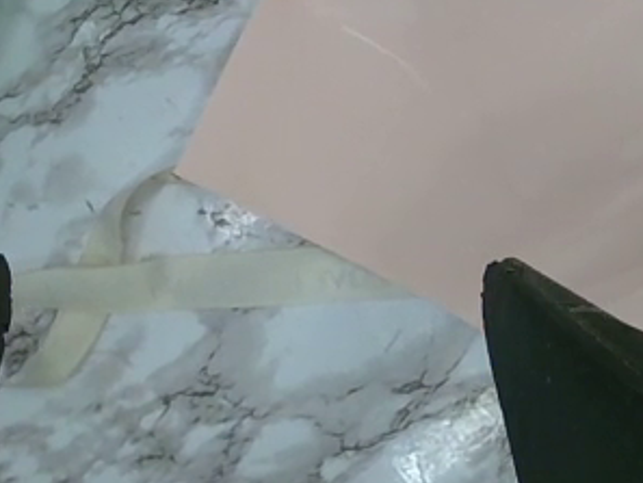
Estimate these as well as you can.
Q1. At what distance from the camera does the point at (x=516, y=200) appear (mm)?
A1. ~364 mm.

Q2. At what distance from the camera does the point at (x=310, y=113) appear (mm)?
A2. ~376 mm.

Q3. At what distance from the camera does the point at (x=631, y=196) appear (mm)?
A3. ~355 mm.

